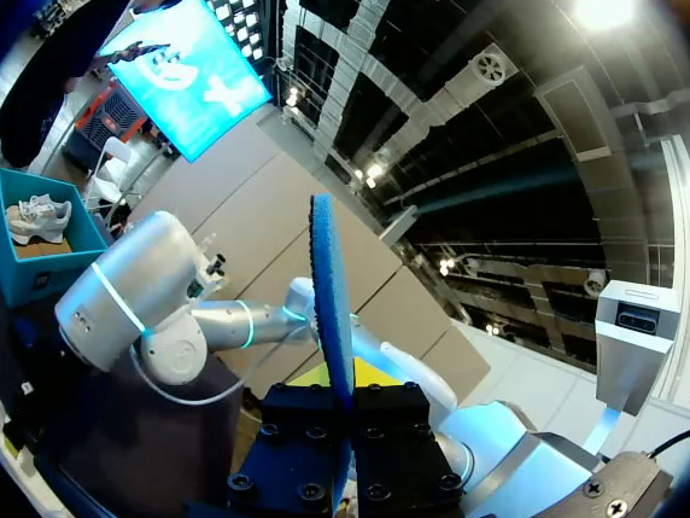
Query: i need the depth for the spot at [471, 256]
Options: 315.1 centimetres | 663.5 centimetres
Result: 663.5 centimetres
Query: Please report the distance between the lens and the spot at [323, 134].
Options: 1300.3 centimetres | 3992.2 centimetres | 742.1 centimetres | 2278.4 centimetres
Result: 742.1 centimetres
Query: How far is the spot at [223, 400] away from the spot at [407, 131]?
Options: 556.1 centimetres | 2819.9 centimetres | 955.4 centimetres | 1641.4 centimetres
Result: 556.1 centimetres
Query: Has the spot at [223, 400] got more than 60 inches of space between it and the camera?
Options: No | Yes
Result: No
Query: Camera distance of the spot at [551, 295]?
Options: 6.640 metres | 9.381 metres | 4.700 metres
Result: 4.700 metres
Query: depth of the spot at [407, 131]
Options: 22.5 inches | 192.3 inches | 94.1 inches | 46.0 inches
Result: 192.3 inches
